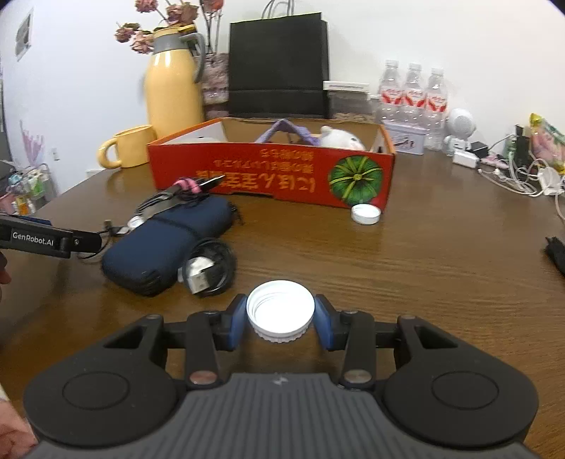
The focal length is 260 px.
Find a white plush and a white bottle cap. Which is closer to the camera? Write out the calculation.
White plush: pixel (341, 138), depth ≈ 31.2 cm
White bottle cap: pixel (281, 311), depth ≈ 13.7 cm
Compare the depths: 13.7 < 31.2
Closer: white bottle cap
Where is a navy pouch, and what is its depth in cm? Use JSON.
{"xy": [166, 244], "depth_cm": 19.8}
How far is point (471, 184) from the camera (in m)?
0.387
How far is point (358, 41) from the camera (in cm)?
53.1
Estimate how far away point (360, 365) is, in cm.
6.1
